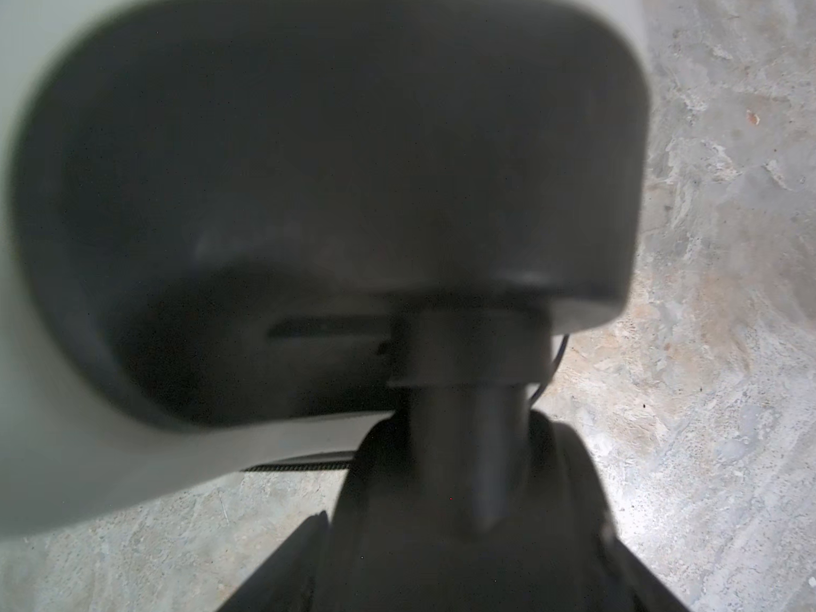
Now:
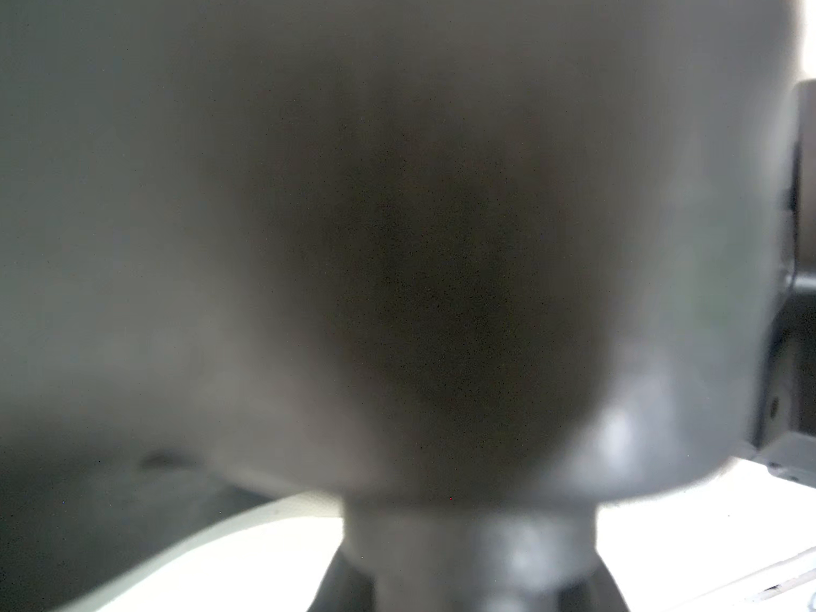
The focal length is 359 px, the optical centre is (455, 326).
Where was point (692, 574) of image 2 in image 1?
out of view
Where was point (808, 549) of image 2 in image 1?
out of view
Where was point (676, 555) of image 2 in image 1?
out of view
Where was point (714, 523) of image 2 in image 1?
out of view
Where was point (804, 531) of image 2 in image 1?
out of view
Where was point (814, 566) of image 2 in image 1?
out of view
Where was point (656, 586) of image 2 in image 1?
out of view
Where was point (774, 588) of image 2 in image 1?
out of view
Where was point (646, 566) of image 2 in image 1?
out of view
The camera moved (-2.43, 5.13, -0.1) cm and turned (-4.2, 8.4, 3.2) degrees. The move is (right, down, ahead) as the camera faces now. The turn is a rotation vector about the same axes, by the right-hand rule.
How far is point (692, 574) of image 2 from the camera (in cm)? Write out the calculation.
Same point in image 1: out of view, so can't triangulate
Estimated depth ≈ 28.0 cm
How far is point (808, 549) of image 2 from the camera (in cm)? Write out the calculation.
Same point in image 1: out of view, so can't triangulate
Estimated depth ≈ 28.9 cm
